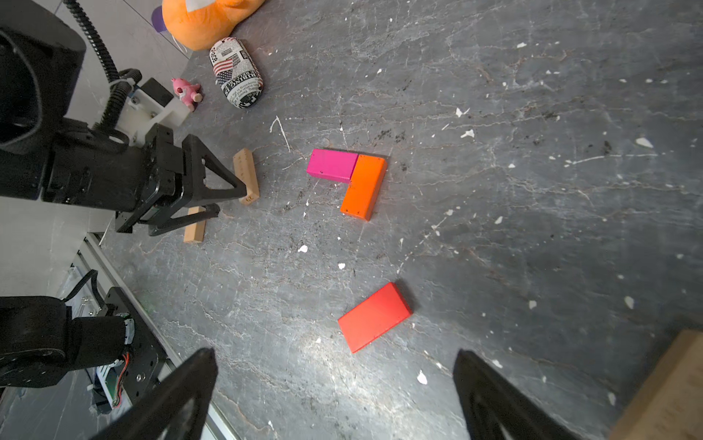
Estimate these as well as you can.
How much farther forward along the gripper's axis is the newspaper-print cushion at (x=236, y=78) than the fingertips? Around 362 millimeters forward.
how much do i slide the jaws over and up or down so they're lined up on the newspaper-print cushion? Jog 159 millimeters to the left and 101 millimeters up.
